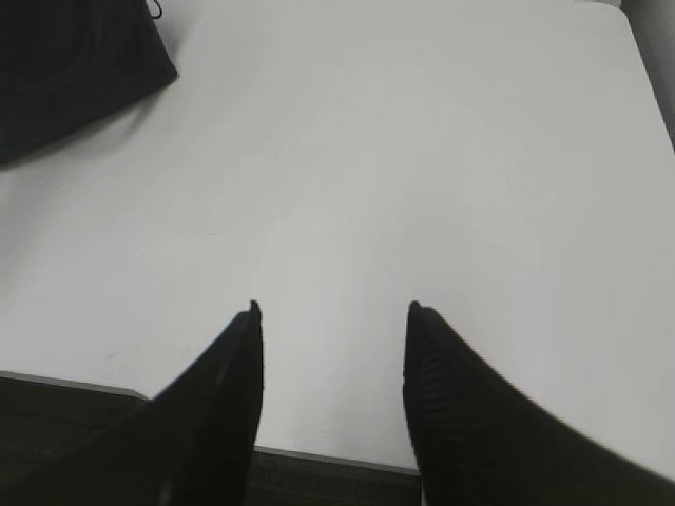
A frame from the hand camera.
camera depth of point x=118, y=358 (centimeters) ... 38.7
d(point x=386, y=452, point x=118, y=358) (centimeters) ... 20.7
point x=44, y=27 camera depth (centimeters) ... 42.7
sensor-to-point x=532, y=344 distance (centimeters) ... 39.9
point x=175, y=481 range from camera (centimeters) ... 6.1
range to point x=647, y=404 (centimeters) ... 37.4
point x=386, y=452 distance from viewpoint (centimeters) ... 35.2
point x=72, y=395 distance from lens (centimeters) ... 37.1
